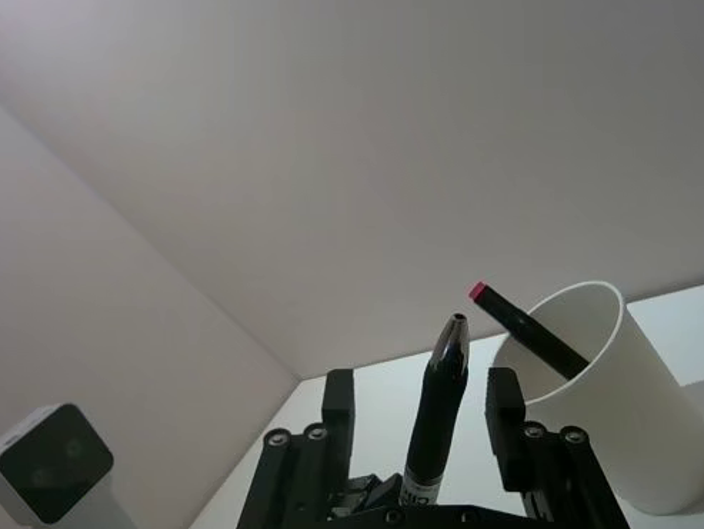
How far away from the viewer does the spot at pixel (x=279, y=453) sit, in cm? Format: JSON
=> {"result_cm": 15.4}
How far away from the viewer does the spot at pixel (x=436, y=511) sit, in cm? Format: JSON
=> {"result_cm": 11.6}
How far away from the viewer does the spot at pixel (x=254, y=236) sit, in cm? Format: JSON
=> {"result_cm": 77.7}
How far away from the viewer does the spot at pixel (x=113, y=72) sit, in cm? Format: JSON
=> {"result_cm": 68.8}
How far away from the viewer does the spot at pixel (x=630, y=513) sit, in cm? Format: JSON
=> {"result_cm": 31.4}
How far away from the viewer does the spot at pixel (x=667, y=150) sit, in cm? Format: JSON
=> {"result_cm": 36.7}
